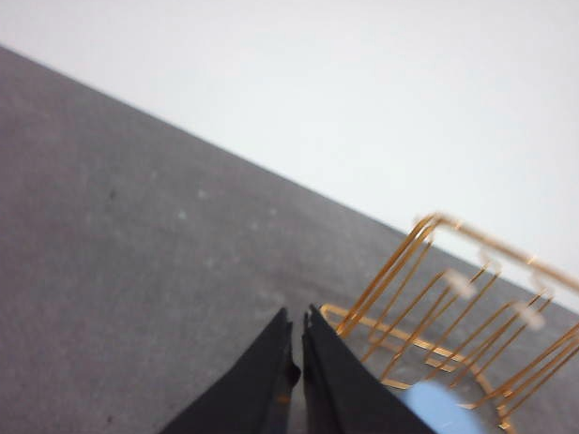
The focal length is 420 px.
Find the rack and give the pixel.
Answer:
(453,314)

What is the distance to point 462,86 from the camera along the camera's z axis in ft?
2.358

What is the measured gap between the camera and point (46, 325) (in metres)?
0.301

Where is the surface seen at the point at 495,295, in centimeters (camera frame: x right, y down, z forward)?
(39.5, 15.2, 81.5)

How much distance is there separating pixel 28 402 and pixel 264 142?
56.1 centimetres

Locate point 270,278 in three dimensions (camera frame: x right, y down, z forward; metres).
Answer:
(-0.021, 0.071, 0.486)

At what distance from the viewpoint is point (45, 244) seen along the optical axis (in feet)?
1.194

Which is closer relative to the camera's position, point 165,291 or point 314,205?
point 165,291

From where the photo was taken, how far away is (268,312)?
43.5 centimetres

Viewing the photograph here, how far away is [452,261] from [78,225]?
712mm

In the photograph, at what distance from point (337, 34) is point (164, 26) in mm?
263

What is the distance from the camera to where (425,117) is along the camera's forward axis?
74.2 centimetres

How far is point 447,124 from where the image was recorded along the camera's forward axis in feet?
2.460

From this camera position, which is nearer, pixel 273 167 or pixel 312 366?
pixel 312 366

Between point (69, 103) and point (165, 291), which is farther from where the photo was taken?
point (69, 103)

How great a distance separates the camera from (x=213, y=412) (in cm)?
7.4

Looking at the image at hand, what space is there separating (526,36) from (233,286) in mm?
621

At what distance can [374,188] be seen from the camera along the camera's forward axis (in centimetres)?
80.6

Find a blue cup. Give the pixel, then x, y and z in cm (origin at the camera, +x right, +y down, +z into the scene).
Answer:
(441, 411), at (9.1, 11.7, 25.5)
